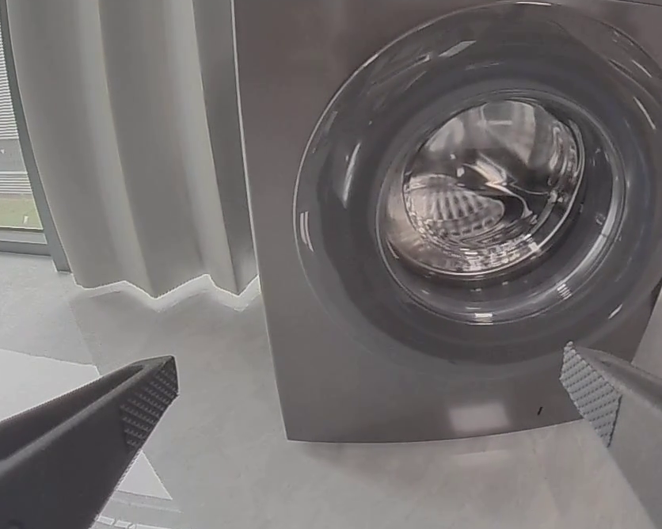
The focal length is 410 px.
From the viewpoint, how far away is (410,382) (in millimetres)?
630

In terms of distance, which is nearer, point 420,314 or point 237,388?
point 420,314

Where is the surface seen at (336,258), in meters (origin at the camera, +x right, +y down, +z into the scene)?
(0.006, -0.006, 0.467)

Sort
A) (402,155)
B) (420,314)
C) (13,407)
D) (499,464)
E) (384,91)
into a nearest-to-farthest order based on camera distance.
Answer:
(384,91) → (402,155) → (420,314) → (499,464) → (13,407)

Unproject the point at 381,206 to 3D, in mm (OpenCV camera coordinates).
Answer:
(55, -64, 455)

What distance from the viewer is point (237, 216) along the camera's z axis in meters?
0.980

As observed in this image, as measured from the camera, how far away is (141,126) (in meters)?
0.854

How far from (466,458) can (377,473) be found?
0.156 meters

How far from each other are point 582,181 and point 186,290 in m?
1.007

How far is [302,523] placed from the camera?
2.064 feet

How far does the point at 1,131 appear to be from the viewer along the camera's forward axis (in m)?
1.139

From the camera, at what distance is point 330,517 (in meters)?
0.635

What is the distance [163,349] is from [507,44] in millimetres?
941

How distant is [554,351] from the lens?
52.9 centimetres

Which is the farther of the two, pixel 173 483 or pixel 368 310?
pixel 173 483

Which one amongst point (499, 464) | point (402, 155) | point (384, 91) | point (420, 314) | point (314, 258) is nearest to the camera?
point (384, 91)

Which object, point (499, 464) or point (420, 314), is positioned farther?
point (499, 464)

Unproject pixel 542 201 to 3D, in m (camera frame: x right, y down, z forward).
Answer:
(0.289, -0.076, 0.518)

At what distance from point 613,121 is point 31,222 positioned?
171.5 centimetres

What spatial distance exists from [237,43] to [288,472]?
670 millimetres

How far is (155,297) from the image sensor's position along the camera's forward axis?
109.0 centimetres

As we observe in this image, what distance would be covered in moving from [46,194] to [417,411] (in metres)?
1.008

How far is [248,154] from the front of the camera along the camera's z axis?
1.457ft
